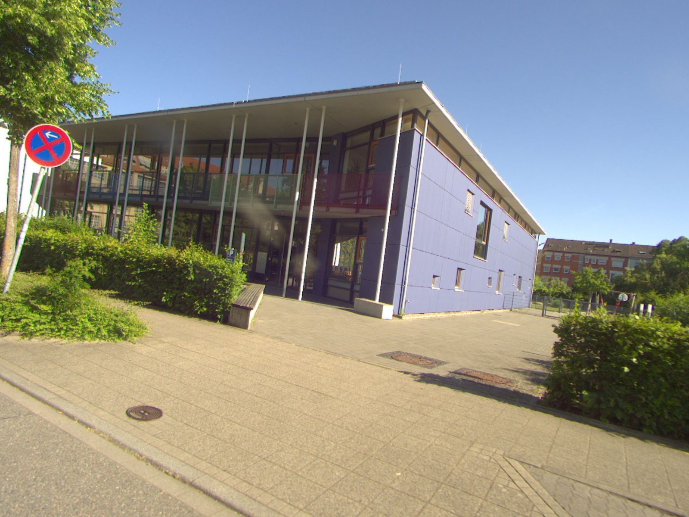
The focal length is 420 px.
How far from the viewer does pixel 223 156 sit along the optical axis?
2183cm

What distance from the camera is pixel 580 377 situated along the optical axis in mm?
5093

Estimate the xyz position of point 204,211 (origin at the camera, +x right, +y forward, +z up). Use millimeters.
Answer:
(-7202, 22216, 2336)

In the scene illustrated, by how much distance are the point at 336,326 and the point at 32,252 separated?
935 centimetres

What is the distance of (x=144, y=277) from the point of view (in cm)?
984

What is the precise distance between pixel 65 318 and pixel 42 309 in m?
0.30

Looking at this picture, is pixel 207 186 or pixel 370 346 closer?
pixel 370 346

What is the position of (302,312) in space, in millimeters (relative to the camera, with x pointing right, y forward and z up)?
(-1169, 11888, -1462)

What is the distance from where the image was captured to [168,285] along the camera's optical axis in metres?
9.26

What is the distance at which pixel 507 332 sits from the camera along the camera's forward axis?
47.5 feet

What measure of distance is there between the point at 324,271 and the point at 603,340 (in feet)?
43.4

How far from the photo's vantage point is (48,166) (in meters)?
6.15

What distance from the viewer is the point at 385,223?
48.6ft

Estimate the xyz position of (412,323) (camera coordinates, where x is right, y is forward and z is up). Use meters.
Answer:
(2.11, 13.01, -1.93)

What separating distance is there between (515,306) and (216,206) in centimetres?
2425

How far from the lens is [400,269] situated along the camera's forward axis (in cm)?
1406

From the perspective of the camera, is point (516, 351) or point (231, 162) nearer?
point (516, 351)

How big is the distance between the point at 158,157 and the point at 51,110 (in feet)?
61.3

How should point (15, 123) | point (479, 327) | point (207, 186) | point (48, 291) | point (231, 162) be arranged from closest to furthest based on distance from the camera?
point (48, 291) → point (15, 123) → point (479, 327) → point (207, 186) → point (231, 162)

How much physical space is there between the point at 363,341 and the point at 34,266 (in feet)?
33.5

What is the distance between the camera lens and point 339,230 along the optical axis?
62.3 feet

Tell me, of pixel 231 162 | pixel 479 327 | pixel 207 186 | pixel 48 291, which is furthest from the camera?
pixel 231 162

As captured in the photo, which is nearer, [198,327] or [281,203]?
[198,327]
